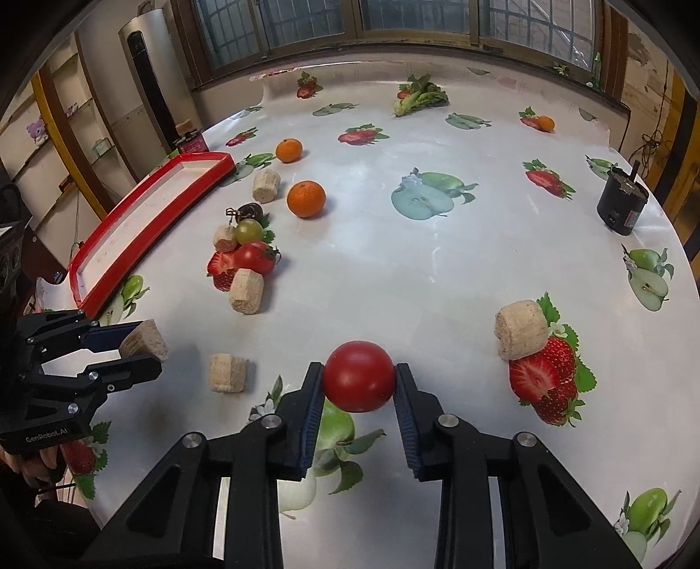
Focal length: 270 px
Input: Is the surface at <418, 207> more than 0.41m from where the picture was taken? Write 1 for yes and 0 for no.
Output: 0
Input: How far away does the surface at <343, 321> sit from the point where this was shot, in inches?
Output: 7.1in.
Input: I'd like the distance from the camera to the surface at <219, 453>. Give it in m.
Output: 0.065m.
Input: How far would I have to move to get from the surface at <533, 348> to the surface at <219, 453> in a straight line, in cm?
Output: 15.8cm.
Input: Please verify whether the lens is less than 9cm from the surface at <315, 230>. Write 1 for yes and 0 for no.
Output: 0
